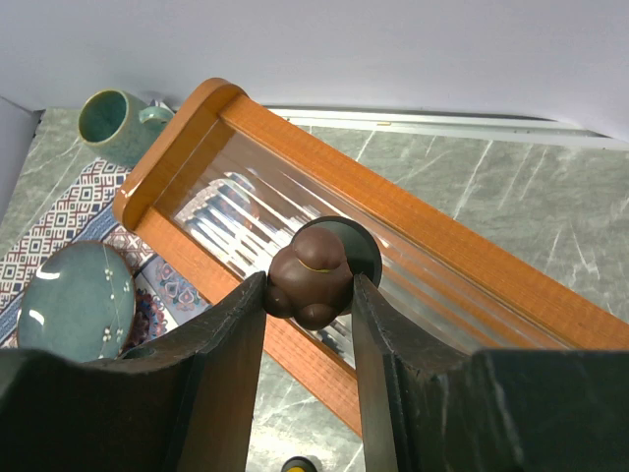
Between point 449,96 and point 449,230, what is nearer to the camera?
point 449,230

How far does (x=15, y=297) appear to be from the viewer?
0.62 meters

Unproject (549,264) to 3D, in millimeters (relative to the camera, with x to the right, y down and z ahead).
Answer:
(255, 33, 428)

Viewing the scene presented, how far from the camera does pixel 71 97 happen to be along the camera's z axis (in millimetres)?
667

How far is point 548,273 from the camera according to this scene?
1.398ft

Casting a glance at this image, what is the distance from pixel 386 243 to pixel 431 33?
0.29 meters

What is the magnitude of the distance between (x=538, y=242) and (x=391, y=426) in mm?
444

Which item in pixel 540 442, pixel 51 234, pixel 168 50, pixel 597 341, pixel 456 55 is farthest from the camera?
pixel 51 234

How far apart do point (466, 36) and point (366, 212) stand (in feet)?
0.94

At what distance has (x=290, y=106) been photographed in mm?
580

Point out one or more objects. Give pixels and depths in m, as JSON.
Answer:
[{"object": "brown toy", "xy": [312, 265], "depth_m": 0.130}]

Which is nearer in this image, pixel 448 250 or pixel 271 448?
pixel 448 250

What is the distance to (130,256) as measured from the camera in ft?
1.90

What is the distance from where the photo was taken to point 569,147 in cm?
45.3

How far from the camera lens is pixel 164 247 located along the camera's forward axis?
8.66 inches

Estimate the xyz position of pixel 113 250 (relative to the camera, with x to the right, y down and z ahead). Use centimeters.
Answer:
(-30.6, 2.4, 56.3)

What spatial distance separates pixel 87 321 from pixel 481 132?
611 mm

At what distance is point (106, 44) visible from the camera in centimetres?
50.2
